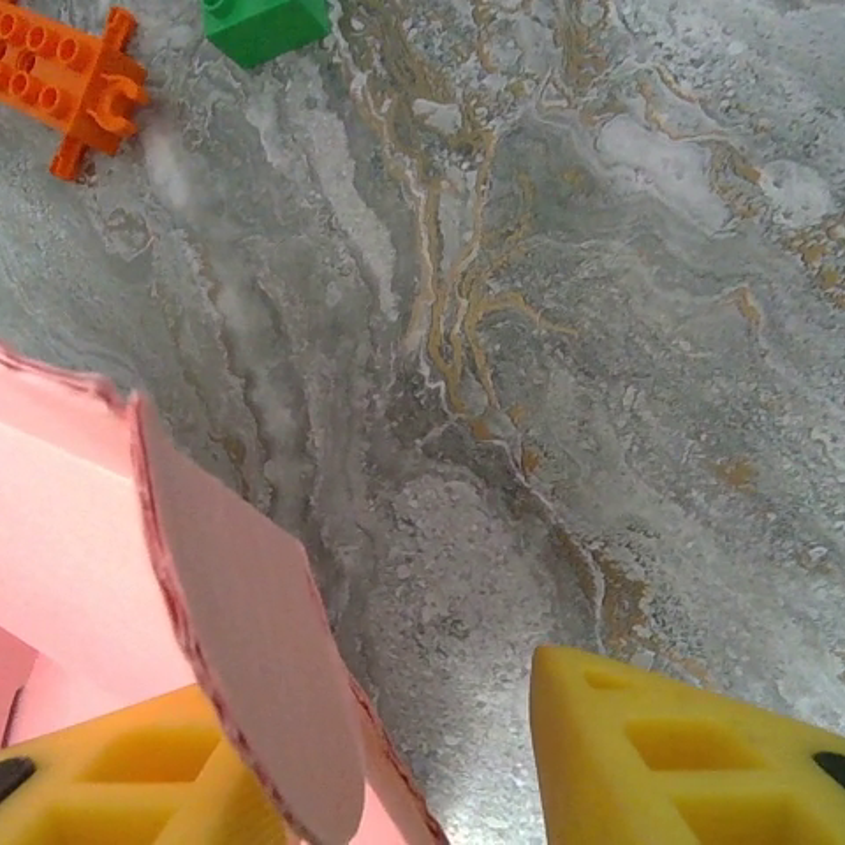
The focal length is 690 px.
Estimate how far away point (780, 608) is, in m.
0.154
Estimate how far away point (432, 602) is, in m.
0.186
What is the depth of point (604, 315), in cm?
17.2
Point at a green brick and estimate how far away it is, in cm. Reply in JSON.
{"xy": [263, 27], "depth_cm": 19.9}
